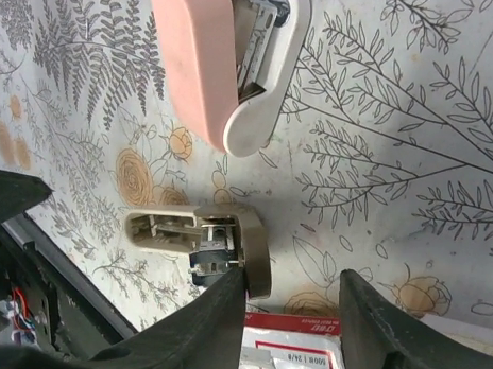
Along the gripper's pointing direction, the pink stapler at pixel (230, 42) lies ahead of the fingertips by 0.047 meters.
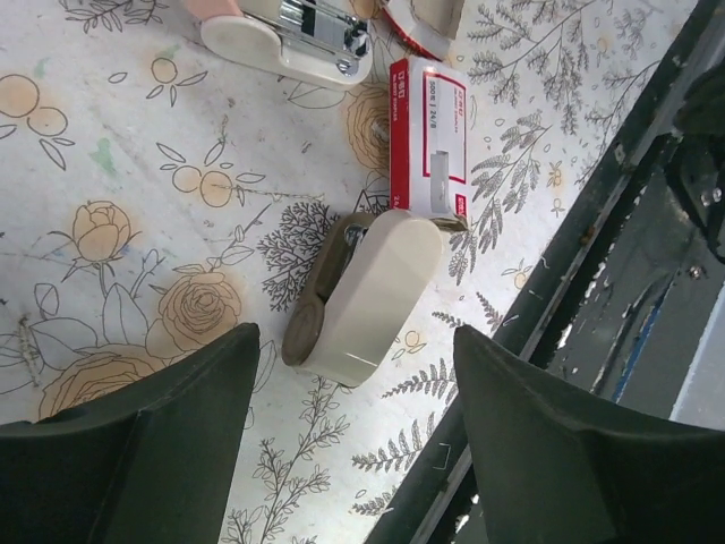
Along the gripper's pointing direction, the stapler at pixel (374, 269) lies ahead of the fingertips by 0.009 meters.
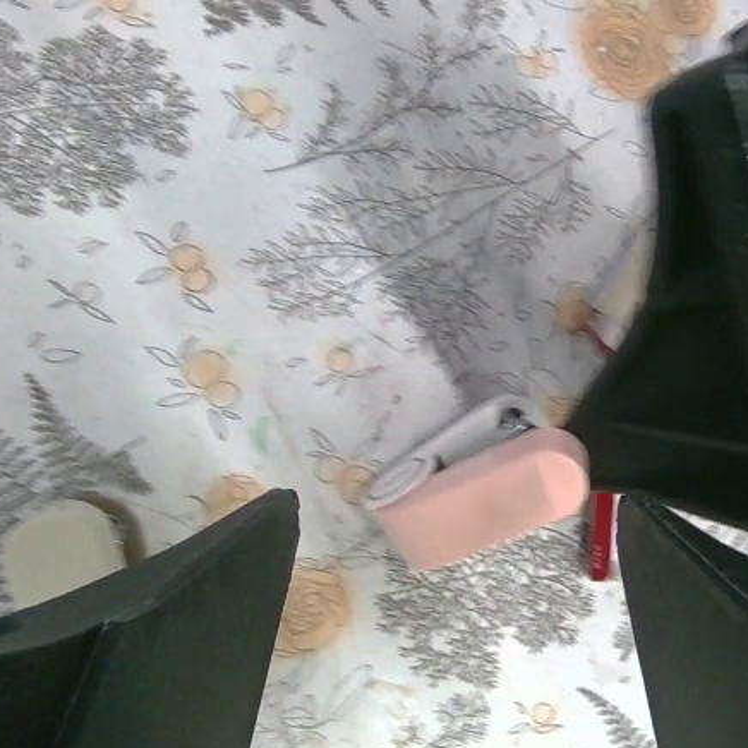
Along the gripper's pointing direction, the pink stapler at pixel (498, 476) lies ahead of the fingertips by 0.026 meters.
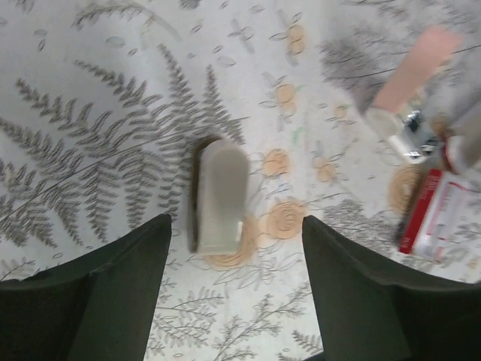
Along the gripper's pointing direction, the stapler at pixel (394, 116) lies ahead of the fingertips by 0.066 meters.
